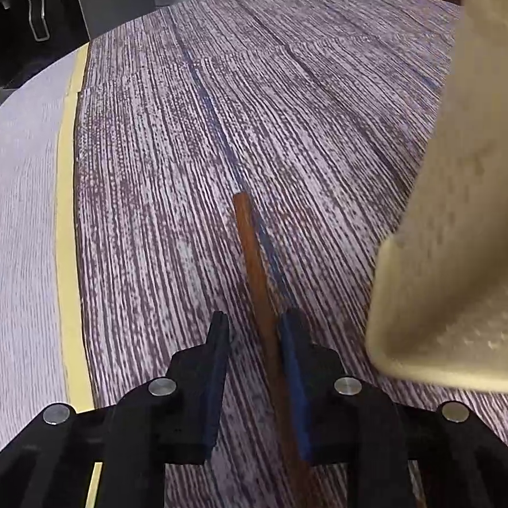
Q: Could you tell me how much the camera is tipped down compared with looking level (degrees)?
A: 59 deg
